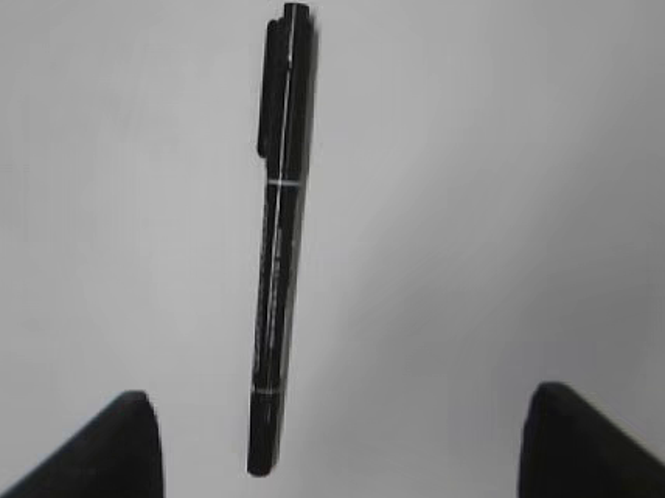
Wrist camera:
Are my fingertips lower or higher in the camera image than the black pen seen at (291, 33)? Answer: lower
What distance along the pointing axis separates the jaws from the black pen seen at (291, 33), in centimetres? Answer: 12
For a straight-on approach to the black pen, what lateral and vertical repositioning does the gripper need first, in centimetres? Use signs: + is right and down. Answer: -1, -5
